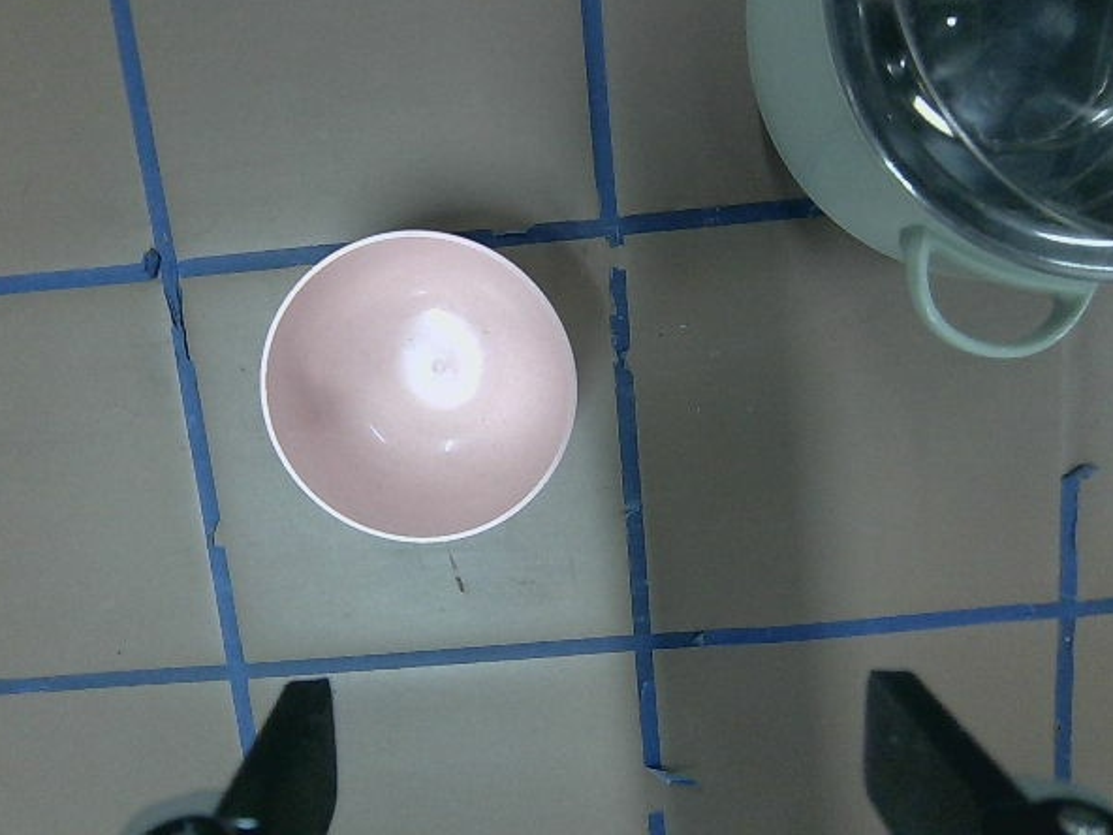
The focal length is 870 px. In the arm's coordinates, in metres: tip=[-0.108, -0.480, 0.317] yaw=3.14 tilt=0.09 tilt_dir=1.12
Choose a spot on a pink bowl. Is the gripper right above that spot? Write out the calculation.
Pink bowl: at (418, 363)
Where the gripper would land: (573, 409)
Gap right in the picture ≈ -0.083 m
Gap up in the picture ≈ 0.012 m
Picture right, in the arm's axes = (cos(yaw), sin(yaw)) = (cos(3.14), sin(3.14)) = (-1.000, 0.002)
Picture up, in the arm's axes = (-sin(yaw), cos(yaw)) = (-0.002, -1.000)
Move = gap right × picture right + gap up × picture up = -0.083 × (-1.000, 0.002) + 0.012 × (-0.002, -1.000) = (0.083, -0.012) m
New position = tip + move = (-0.108, -0.480) + (0.083, -0.012) = (-0.025, -0.492) m
Distance to move = √(0.083² + (-0.012)²) = 0.084 m
Lined up (within 0.02 m)? 0.084 ≥ 0.02, so no
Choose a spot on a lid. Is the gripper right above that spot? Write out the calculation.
Lid: at (978, 44)
Where the gripper would land: (573, 409)
Gap right in the picture ≈ 0.184 m
Gap up in the picture ≈ 0.164 m
Picture right, in the arm's axes = (cos(yaw), sin(yaw)) = (cos(3.14), sin(3.14)) = (-1.000, 0.002)
Picture up, in the arm's axes = (-sin(yaw), cos(yaw)) = (-0.002, -1.000)
Move = gap right × picture right + gap up × picture up = 0.184 × (-1.000, 0.002) + 0.164 × (-0.002, -1.000) = (-0.184, -0.164) m
New position = tip + move = (-0.108, -0.480) + (-0.184, -0.164) = (-0.292, -0.644) m
Distance to move = √((-0.184)² + (-0.164)²) = 0.246 m
Lined up (within 0.02 m)? 0.246 ≥ 0.02, so no
